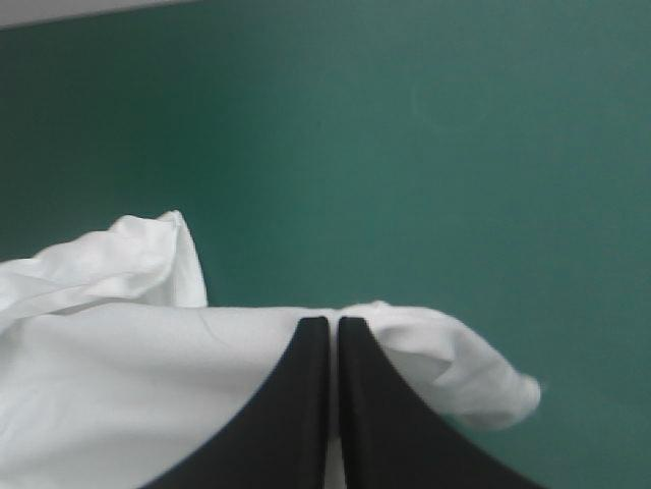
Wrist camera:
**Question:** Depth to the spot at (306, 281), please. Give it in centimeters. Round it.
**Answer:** Somewhere near 36 centimeters.

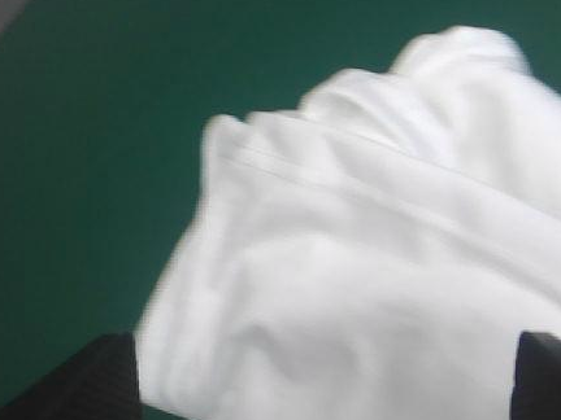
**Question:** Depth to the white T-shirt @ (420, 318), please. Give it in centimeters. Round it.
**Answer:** Somewhere near 25 centimeters.

